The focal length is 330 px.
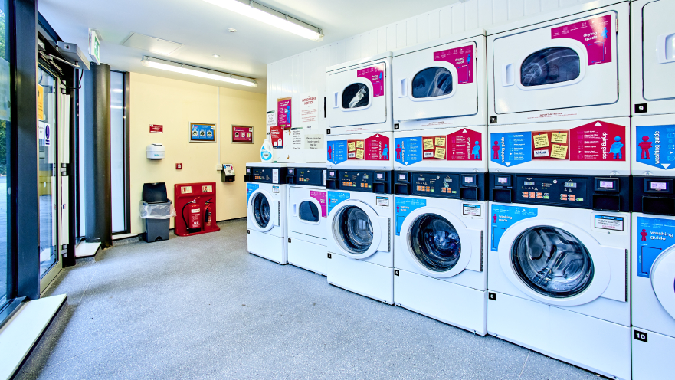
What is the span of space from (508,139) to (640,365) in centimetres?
147

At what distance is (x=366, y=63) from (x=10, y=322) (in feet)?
11.3

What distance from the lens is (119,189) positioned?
560cm

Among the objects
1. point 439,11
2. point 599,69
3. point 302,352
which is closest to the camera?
point 599,69

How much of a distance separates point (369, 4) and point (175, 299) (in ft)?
11.0

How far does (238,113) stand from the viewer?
6918 mm

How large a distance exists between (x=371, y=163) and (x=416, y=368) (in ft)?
5.46

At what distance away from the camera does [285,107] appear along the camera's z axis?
176 inches

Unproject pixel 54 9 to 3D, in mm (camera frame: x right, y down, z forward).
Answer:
(-2720, -1732, 3314)

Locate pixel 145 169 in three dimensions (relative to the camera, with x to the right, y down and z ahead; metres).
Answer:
(-3.24, -0.34, 5.73)

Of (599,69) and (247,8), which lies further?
(247,8)

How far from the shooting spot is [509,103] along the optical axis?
220 cm

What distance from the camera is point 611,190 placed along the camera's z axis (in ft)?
6.02

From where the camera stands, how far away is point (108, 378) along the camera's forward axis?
1987 mm

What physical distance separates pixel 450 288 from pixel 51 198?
175 inches

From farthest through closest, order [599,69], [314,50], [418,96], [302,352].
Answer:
1. [314,50]
2. [418,96]
3. [302,352]
4. [599,69]

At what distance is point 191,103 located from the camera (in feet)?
20.4

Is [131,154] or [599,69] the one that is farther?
[131,154]

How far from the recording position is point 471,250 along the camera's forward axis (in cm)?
236

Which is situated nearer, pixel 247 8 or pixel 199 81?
pixel 247 8

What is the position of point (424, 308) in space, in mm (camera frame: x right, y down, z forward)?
(719, 971, 2687)

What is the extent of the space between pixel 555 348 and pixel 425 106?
6.17 feet

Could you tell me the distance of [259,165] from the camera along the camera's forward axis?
4303 mm
